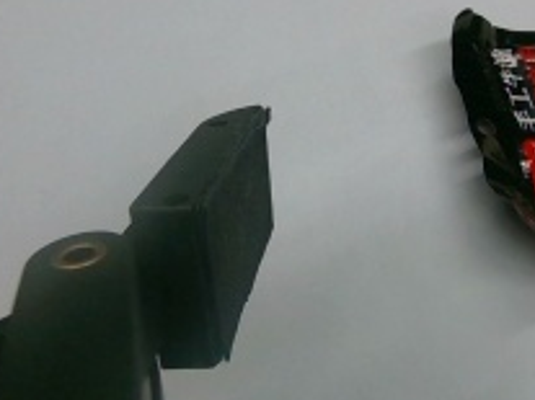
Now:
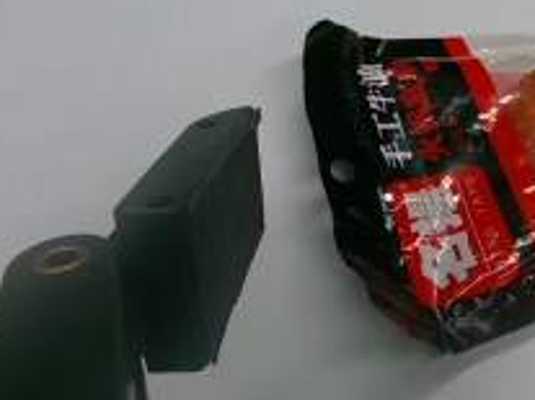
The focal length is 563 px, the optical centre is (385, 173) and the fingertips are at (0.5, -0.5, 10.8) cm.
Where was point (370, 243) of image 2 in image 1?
[514, 184]
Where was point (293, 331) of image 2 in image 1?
[448, 251]
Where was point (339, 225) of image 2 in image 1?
[490, 169]
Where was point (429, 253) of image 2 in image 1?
out of view
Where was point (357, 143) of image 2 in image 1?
[496, 108]
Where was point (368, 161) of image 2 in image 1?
[504, 123]
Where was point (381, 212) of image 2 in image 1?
[519, 163]
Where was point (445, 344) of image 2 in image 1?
out of view
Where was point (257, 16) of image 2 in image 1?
[404, 8]
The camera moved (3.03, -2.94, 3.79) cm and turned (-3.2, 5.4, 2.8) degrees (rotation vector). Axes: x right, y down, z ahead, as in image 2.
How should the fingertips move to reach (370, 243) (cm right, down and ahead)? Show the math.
In image 1: (514, 184)
Lens distortion: small
Corrected for the turn = (514, 184) rotated by (3.2, -5.4, -2.8) degrees = (459, 148)
Shift in y = 148 − 243 = -95 px
Pixels from centre = 148 − 173 = -25 px
Depth = (focal length × move down − pixels from centre × move ahead) / shift = (563 × (-2.94) − (-25) × 3.79) / (-95) = (-1655.22 − (-94.75)) / (-95) = -1560.47 / (-95) = 16.4 cm
Right of the camera = (x − centre x) × depth / focal length = (370 − 385) × 16.4 / 563 = -0.4 cm
Down from the camera = (y − centre y) × depth / focal length = (243 − 173) × 16.4 / 563 = 2.0 cm
From the fingertips = (right, down, depth) − fingertips = (-0.4, 2.0, 16.4) − (0.5, -0.5, 10.8) = (-0.9, 2.5, 5.6) cm
Would the fingertips close on that exact spot? no
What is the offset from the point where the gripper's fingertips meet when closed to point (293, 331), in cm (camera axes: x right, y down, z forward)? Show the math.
In image 1: (448, 251)
Lens distortion: small
Corrected for the turn = (448, 251) rotated by (3.2, -5.4, -2.8) degrees = (397, 217)
Shift in y = 217 − 331 = -114 px
Pixels from centre = 217 − 173 = 44 px
Depth = (focal length × move down − pixels from centre × move ahead) / shift = (563 × (-2.94) − 44 × 3.79) / (-114) = (-1655.22 − 166.76) / (-114) = -1821.98 / (-114) = 16.0 cm
Right of the camera = (x − centre x) × depth / focal length = (293 − 385) × 16.0 / 563 = -2.6 cm
Down from the camera = (y − centre y) × depth / focal length = (331 − 173) × 16.0 / 563 = 4.5 cm
From the fingertips = (right, down, depth) − fingertips = (-2.6, 4.5, 16.0) − (0.5, -0.5, 10.8) = (-3.1, 5.0, 5.2) cm
Would the fingertips close on that exact spot? no
